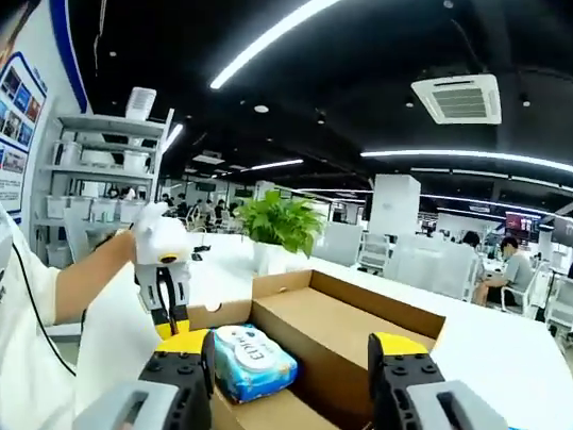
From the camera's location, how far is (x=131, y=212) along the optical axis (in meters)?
2.06

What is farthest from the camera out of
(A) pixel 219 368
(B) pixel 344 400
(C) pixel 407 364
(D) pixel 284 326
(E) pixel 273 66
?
(E) pixel 273 66

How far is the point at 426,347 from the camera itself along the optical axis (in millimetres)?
229

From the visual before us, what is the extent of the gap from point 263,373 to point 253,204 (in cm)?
70.1

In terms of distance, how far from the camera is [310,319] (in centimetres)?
31.5

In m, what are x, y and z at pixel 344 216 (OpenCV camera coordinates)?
(1.390, 0.027, 5.214)

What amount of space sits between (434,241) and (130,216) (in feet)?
8.93

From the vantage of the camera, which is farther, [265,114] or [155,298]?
[265,114]

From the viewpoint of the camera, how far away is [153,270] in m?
0.26

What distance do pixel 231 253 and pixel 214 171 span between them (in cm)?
471.8

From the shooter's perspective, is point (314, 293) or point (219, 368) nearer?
point (219, 368)

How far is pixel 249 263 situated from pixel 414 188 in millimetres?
5251

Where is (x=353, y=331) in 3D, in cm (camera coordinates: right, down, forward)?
(9.8, 16.7, 28.3)

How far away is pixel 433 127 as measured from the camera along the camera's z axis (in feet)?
8.18

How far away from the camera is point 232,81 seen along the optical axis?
257.5 centimetres

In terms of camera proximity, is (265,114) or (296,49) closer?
(296,49)

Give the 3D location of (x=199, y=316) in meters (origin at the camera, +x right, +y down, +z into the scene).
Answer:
(-0.137, 0.156, 0.304)

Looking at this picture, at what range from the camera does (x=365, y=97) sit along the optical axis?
2458 millimetres

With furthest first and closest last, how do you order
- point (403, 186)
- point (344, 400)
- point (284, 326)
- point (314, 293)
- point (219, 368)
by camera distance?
1. point (403, 186)
2. point (314, 293)
3. point (284, 326)
4. point (219, 368)
5. point (344, 400)

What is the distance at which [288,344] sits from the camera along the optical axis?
28.8 centimetres

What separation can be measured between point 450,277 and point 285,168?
4874 millimetres

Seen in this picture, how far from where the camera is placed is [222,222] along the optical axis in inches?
206.79

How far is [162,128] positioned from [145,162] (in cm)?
45.8
